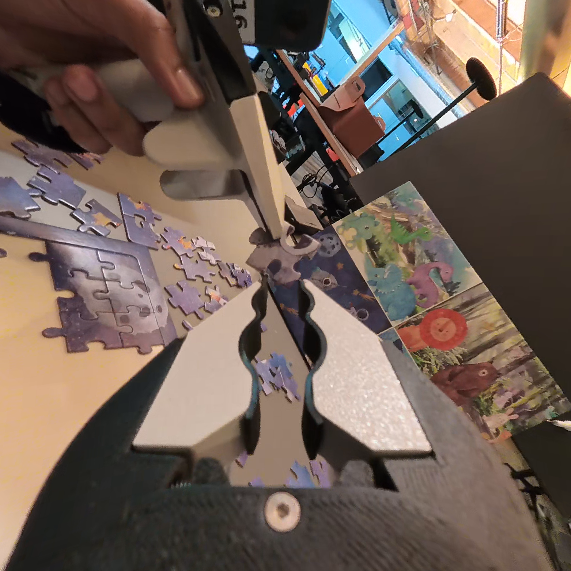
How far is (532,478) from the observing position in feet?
11.49

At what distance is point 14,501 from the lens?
0.12 metres

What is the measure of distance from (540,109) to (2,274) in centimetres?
59.4

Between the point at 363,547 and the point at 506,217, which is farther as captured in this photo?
the point at 506,217

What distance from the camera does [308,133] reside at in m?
2.37

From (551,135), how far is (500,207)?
11.7 cm

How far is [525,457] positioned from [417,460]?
1.230 feet

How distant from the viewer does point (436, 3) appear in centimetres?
541.1

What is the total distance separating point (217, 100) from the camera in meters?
0.15

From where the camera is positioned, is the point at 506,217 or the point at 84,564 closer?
the point at 84,564

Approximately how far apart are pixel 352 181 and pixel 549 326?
295mm

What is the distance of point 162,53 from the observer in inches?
5.59

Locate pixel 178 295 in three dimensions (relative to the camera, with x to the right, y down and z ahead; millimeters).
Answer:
(-97, 11, 262)

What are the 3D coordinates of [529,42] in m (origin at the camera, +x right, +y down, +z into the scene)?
(2.375, -2.346, 3.112)

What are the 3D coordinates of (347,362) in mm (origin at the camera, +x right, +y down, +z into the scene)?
(18, 23, 84)

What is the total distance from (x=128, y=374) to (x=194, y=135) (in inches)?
5.85

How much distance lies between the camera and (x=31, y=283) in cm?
17.7

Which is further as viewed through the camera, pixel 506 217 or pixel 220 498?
pixel 506 217

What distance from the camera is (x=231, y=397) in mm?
72

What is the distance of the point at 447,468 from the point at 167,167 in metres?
0.16

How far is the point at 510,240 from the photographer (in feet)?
1.21
